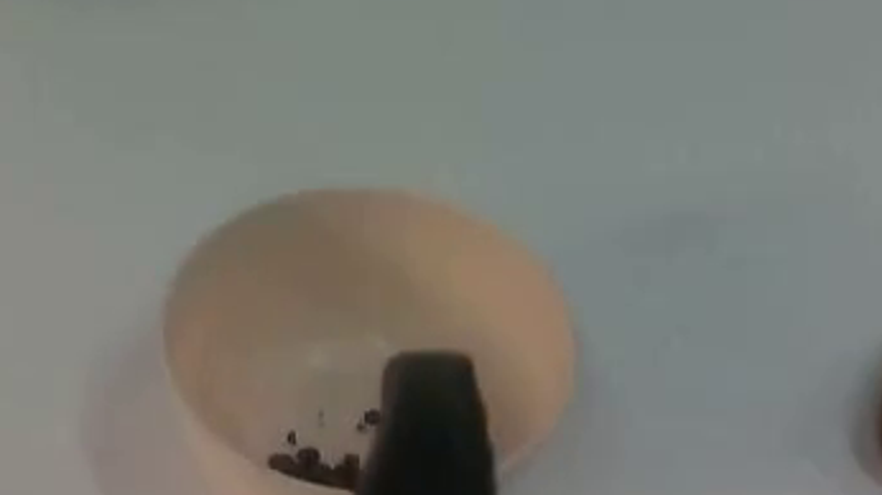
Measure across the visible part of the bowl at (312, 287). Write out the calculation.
Real span ≈ 14.3 cm
Edges: (168, 376), (564, 303)
Span in pixels = √((564 − 168)² + (376 − 303)²) = 403 px
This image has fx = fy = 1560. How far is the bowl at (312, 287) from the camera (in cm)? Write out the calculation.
Depth = focal length × real span ÷ span in pixels = 1560 × 14.3 ÷ 403 = 55.4 cm
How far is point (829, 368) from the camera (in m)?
0.629
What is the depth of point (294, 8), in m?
0.826
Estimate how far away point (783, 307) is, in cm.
65.7
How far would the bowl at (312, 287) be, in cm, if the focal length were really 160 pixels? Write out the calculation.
Depth = focal length × real span ÷ span in pixels = 160 × 14.3 ÷ 403 = 5.7 cm
